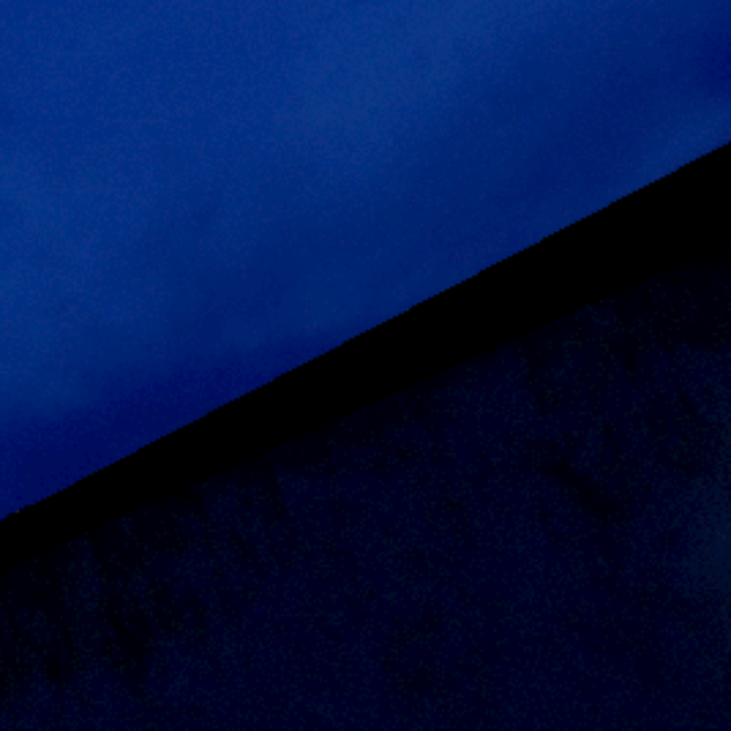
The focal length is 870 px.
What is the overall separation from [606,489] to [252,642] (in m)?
1.76

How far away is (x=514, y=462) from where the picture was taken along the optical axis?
3.42 m

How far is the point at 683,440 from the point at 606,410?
0.82ft

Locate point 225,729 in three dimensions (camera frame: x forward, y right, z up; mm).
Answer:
(4104, -680, -1806)

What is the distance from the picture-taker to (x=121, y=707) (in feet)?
14.6

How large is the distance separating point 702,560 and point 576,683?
631mm

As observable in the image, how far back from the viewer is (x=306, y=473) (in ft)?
12.6

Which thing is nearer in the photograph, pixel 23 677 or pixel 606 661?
pixel 606 661

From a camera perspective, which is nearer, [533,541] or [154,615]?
[533,541]

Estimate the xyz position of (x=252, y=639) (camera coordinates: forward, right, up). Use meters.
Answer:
(4.01, -0.53, -1.31)

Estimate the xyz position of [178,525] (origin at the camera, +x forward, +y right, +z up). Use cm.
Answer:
(421, -93, -80)

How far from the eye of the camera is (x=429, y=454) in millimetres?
3572

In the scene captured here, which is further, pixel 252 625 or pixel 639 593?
pixel 252 625

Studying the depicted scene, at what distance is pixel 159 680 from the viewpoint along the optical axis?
4302 mm

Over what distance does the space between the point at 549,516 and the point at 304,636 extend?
1242 millimetres

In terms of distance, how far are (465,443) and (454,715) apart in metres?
1.10

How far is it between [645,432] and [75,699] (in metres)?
3.36

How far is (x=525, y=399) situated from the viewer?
134 inches

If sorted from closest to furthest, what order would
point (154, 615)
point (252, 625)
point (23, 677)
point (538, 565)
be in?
point (538, 565), point (252, 625), point (154, 615), point (23, 677)

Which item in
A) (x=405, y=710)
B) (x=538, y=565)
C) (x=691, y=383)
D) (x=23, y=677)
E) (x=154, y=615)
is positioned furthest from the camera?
(x=23, y=677)

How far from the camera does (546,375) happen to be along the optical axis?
11.0 feet

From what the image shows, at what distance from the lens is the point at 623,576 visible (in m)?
3.24

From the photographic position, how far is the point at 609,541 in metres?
3.26
